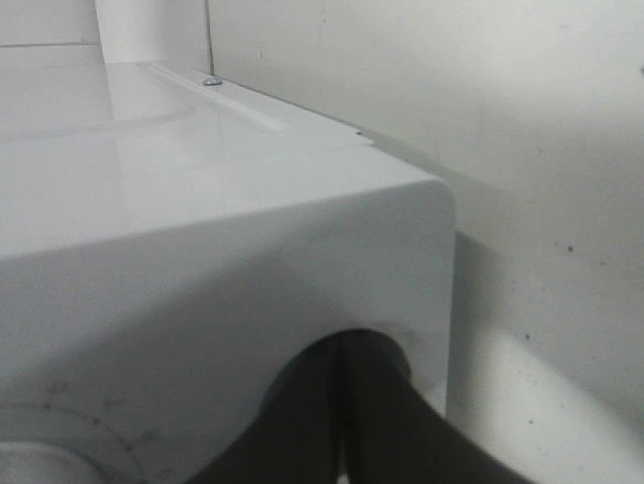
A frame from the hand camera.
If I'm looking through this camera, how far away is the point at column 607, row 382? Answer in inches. About 4.4 in.
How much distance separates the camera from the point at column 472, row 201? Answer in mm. Depth: 141 mm.
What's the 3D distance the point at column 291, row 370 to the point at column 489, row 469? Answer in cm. Around 3.8 cm, point to point.
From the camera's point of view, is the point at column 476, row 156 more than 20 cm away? No.
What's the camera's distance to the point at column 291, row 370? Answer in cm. I'd estimate 9.6 cm.
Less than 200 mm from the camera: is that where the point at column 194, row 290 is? Yes.
